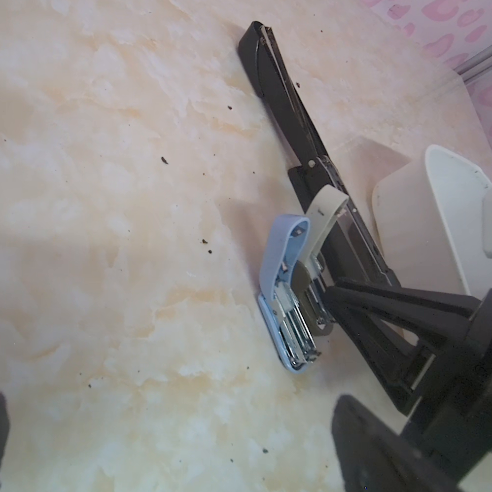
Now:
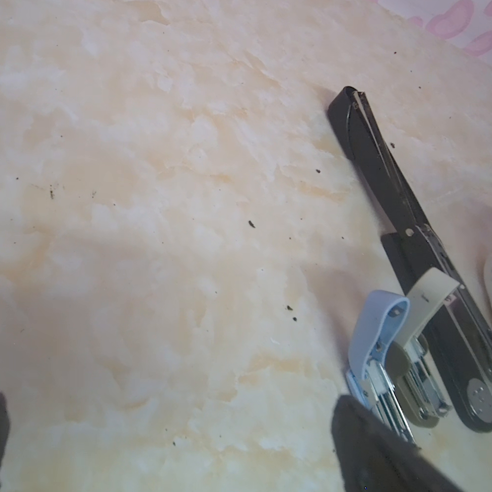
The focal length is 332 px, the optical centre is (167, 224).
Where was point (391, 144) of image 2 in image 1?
[297, 84]
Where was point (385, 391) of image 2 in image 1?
[291, 308]
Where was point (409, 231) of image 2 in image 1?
[311, 163]
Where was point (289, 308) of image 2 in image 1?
[204, 242]
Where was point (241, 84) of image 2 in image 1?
[149, 13]
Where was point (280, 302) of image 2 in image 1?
[195, 236]
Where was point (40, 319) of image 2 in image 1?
out of view
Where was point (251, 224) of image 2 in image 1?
[163, 160]
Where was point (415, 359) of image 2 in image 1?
[314, 276]
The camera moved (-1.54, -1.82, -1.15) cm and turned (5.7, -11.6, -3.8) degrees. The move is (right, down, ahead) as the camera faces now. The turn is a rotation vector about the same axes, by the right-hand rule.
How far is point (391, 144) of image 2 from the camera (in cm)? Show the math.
Same point in image 1: (297, 84)
Lens distortion: small, but non-square pixels can throw off triangulation
Estimated depth ≈ 36.0 cm
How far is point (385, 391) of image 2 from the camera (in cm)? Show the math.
Same point in image 1: (291, 308)
Lens distortion: small, but non-square pixels can throw off triangulation
Estimated depth ≈ 22.1 cm
